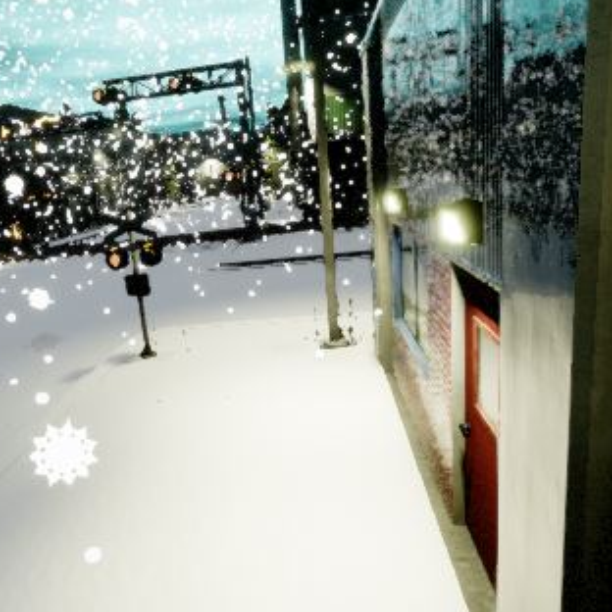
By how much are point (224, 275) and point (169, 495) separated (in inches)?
720

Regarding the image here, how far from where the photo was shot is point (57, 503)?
648 centimetres

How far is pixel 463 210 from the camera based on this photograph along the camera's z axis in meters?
4.44

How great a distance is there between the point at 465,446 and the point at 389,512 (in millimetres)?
973

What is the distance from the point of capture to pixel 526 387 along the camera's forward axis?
2.91 metres

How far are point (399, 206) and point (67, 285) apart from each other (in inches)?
830

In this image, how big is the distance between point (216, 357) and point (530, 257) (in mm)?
9563

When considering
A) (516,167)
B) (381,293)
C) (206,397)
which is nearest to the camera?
(516,167)

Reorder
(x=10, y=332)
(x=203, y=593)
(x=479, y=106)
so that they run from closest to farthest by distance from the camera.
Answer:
(x=479, y=106) → (x=203, y=593) → (x=10, y=332)

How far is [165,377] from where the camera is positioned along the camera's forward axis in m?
10.8

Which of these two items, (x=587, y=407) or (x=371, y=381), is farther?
(x=371, y=381)

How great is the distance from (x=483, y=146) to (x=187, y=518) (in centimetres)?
427

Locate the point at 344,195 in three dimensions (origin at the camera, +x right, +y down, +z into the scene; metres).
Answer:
(1.91, -6.14, 37.00)

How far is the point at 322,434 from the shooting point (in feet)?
26.2

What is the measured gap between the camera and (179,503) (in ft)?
20.9

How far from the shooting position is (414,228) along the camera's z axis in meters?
7.43

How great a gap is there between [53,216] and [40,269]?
2502 centimetres

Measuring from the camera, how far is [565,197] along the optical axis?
7.82 ft

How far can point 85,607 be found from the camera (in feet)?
15.5

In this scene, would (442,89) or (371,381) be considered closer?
(442,89)

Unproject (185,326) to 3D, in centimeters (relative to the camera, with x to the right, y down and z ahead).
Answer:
(-293, 52, 1470)

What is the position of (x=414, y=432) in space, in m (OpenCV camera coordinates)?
(1.35, 1.65, 8.20)

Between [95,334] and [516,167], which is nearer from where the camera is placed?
[516,167]
